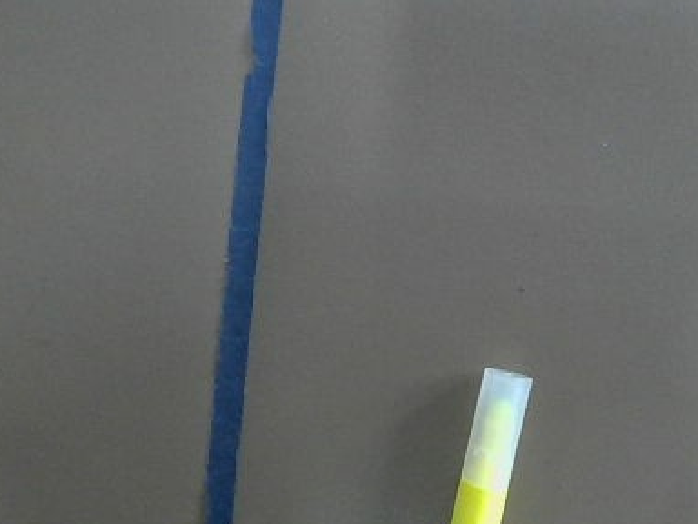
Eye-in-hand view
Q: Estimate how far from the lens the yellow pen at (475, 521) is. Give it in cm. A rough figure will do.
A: 26
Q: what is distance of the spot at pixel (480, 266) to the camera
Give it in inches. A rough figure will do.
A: 11
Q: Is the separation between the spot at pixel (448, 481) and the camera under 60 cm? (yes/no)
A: yes
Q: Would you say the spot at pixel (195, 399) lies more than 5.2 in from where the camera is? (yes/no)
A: yes
